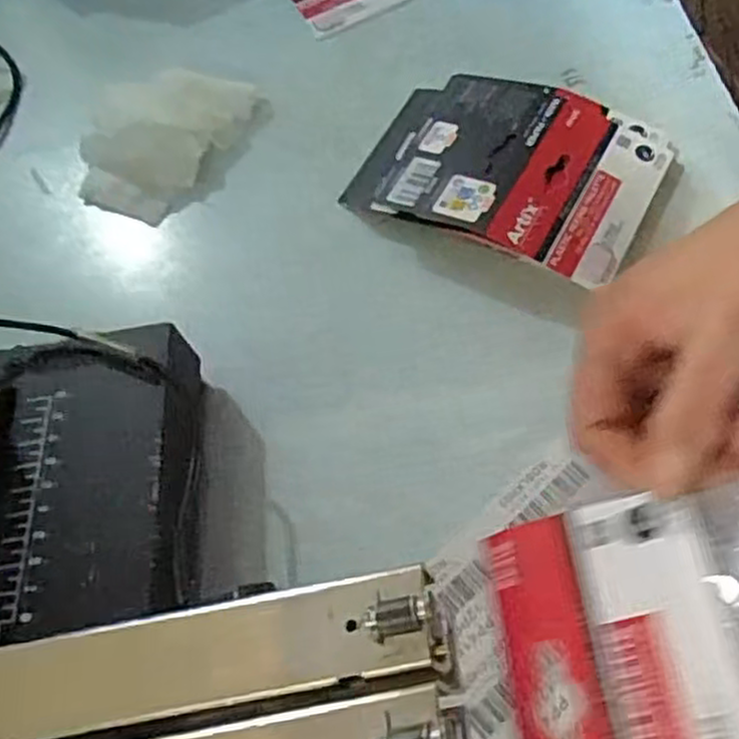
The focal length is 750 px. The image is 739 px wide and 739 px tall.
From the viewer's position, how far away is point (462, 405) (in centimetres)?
35.1

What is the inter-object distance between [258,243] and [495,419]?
6.83 inches

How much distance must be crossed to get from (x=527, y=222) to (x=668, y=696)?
227 mm

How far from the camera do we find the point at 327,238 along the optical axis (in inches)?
16.52

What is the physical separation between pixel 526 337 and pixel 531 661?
0.18m

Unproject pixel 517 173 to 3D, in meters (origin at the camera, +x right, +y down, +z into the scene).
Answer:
(0.077, -0.100, 0.369)

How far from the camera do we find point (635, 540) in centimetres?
21.4

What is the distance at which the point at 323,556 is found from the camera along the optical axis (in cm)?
33.4

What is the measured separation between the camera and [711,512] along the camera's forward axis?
0.21m

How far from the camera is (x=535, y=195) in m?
0.36

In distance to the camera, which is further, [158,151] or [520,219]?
[158,151]

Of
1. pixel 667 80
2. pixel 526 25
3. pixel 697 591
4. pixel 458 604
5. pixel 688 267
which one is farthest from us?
pixel 526 25

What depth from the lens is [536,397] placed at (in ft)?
1.13

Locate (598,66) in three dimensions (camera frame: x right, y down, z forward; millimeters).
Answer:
(144, -190, 440)

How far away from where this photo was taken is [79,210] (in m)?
0.46

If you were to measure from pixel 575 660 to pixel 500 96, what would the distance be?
0.989 ft

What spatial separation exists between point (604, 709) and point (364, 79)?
15.64 inches

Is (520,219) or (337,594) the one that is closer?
(337,594)

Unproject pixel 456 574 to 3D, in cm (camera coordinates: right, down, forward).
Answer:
(3.8, 8.3, 31.7)

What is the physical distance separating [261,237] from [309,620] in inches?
10.48

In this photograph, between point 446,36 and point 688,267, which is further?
point 446,36

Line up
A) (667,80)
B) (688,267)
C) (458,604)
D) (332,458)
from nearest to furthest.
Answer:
(688,267), (458,604), (332,458), (667,80)

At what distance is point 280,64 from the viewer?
1.606ft
